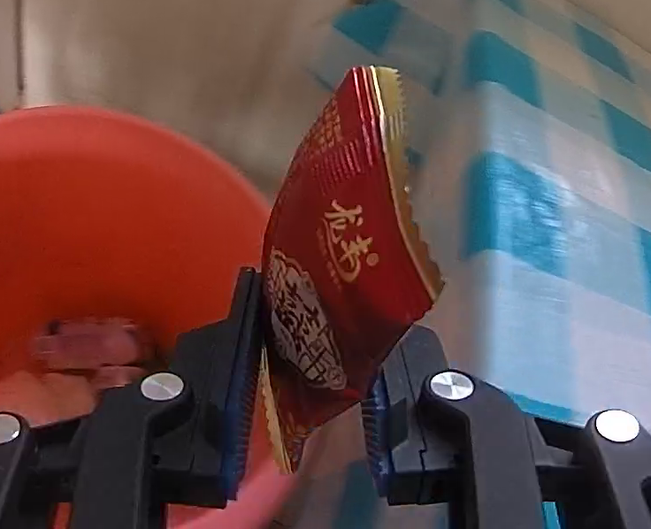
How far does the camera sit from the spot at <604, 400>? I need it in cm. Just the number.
18.2

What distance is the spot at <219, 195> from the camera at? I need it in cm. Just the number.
27.6

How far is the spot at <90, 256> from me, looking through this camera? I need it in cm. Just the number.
34.0

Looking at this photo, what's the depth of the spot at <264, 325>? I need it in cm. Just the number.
10.7

